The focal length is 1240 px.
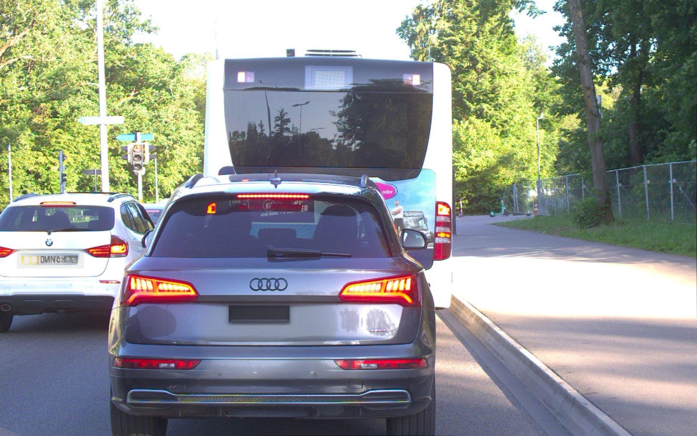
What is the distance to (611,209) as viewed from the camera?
3895 cm

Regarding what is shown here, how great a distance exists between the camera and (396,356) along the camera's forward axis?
21.5 feet

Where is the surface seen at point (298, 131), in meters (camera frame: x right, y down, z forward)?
(-0.47, -0.81, 12.33)

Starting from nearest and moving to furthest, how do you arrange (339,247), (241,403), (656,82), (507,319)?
(241,403) → (339,247) → (507,319) → (656,82)

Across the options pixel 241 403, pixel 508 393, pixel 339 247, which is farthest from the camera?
pixel 508 393

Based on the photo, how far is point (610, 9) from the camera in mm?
43883

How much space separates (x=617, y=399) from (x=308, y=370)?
270 cm

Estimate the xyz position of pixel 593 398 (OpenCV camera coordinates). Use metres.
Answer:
(1.65, 1.23, 8.32)

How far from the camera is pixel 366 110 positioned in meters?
12.3

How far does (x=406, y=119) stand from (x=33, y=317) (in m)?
4.73

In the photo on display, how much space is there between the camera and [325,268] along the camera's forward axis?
21.8ft

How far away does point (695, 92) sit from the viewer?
37.6 metres

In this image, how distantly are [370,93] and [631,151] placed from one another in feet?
144

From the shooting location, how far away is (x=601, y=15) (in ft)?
158

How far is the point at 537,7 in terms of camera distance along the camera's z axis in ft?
145

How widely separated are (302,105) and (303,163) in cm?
57

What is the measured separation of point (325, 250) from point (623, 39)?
43114mm

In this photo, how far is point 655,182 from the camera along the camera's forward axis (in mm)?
44880

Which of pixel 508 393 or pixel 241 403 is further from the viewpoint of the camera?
pixel 508 393

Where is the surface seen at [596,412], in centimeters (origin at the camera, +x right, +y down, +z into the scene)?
(158, 124, 786)

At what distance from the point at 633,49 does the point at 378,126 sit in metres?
36.8

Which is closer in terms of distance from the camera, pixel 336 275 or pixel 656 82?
pixel 336 275

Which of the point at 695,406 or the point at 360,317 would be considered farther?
the point at 695,406
